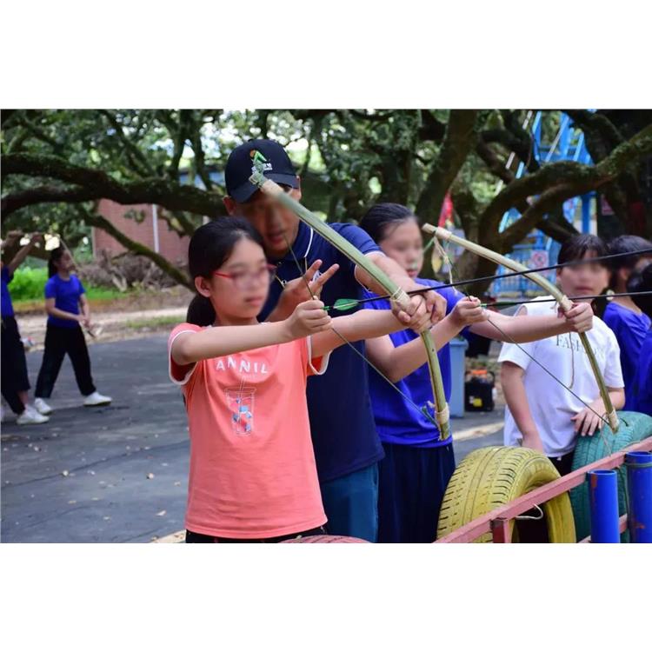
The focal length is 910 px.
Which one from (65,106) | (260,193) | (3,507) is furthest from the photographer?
(3,507)

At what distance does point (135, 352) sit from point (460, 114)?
843 cm

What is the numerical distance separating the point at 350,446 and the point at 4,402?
23.5 feet

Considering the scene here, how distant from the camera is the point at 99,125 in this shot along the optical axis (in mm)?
10875

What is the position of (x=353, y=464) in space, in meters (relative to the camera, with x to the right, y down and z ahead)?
(0.07, 0.38, 2.48)

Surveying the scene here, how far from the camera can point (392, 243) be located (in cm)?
273

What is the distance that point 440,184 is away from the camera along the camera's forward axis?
8.18m

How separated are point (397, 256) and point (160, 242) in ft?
81.3

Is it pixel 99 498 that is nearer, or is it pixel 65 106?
pixel 65 106

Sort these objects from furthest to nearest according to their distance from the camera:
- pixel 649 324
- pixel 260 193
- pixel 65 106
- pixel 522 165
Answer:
pixel 522 165 → pixel 649 324 → pixel 65 106 → pixel 260 193

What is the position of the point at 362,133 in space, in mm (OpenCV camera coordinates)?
(368, -1963, 9289)

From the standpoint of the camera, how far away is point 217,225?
213 centimetres

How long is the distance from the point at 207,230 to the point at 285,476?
1.98ft

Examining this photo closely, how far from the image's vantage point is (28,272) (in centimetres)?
2573

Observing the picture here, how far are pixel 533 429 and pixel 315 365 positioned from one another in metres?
1.25

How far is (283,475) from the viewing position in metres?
2.13

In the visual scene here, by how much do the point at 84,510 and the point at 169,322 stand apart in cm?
1450

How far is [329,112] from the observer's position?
31.3 ft

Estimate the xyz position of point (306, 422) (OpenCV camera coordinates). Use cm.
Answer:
(-5, 24, 224)

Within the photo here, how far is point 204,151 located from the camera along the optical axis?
12156 mm

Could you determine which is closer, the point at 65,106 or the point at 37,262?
the point at 65,106

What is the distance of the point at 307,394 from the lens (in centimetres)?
248

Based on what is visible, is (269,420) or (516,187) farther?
(516,187)
